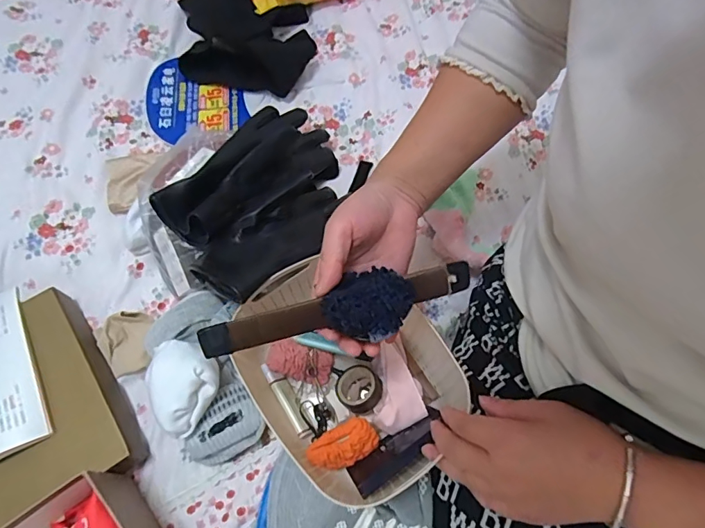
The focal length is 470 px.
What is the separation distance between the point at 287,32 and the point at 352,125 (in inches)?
8.30

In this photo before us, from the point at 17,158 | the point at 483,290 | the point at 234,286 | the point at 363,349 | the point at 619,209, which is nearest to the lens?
the point at 619,209

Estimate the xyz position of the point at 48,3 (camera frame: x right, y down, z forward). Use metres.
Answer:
(-0.468, -0.402, 0.720)

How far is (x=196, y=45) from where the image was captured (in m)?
0.695

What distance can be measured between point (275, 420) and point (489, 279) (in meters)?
0.257

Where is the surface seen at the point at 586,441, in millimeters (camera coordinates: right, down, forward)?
(151, 115, 302)

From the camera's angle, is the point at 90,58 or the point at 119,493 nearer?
the point at 119,493

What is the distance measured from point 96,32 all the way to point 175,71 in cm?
14.9

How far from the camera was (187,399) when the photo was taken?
0.430 metres

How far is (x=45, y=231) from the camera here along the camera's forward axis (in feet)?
1.811

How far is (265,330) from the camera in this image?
1.132 feet

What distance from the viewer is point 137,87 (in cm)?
65.9

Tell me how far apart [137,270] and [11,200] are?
18.1cm

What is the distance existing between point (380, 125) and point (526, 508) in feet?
1.593

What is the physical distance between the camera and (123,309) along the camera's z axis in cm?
52.9

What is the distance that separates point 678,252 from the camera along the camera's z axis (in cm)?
21.2

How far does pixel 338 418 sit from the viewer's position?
18.36 inches

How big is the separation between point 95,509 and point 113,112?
1.607 feet

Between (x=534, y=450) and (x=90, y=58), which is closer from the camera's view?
(x=534, y=450)

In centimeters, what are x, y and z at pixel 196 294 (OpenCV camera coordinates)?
(-16.8, 3.2, 50.1)

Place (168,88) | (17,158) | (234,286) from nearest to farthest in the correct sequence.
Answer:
1. (234,286)
2. (17,158)
3. (168,88)

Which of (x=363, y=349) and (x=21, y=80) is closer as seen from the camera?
(x=363, y=349)

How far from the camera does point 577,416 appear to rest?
0.324 metres
